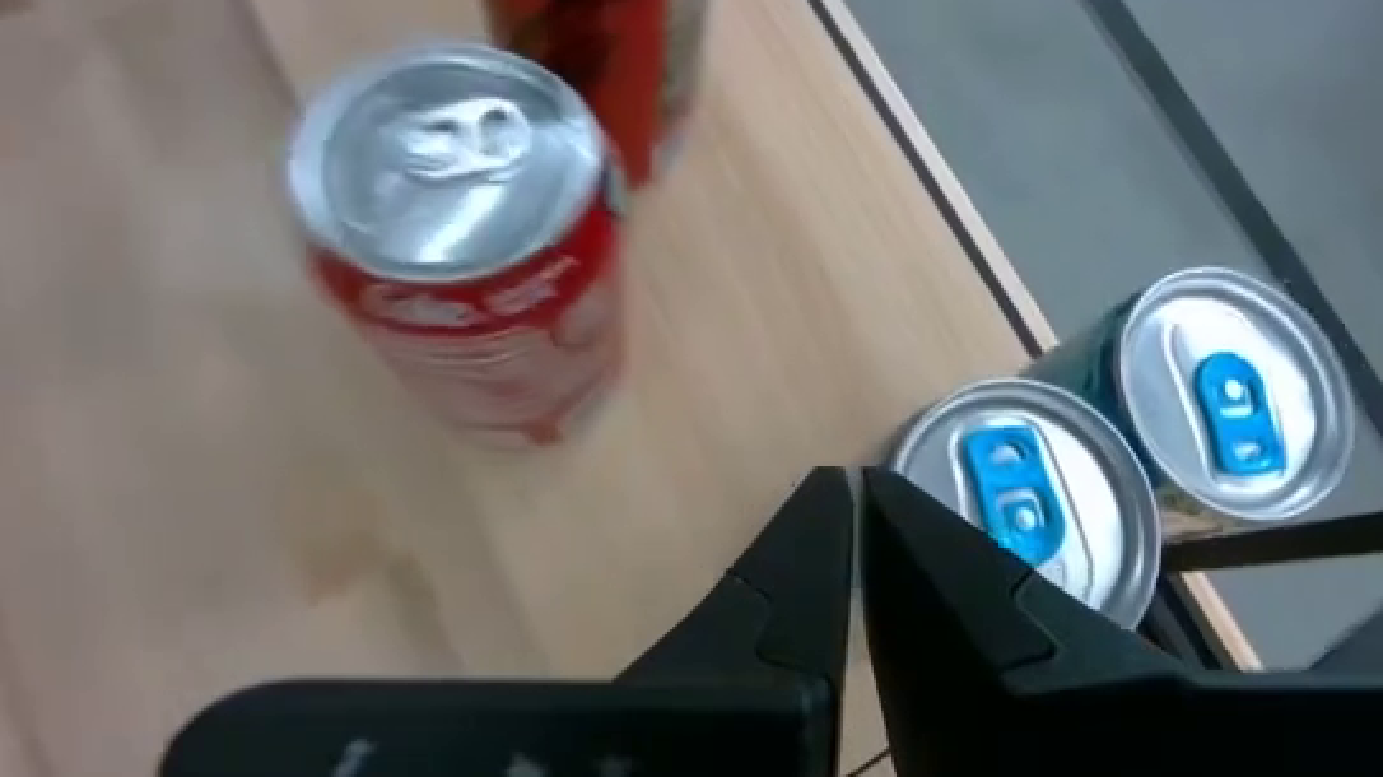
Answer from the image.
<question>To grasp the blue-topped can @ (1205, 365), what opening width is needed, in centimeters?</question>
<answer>5.3 centimeters.</answer>
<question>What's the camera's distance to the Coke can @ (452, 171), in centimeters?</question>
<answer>15.5 centimeters.</answer>
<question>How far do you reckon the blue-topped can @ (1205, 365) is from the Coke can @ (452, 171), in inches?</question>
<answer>5.9 inches.</answer>
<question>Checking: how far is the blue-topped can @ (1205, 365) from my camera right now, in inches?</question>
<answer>6.4 inches.</answer>
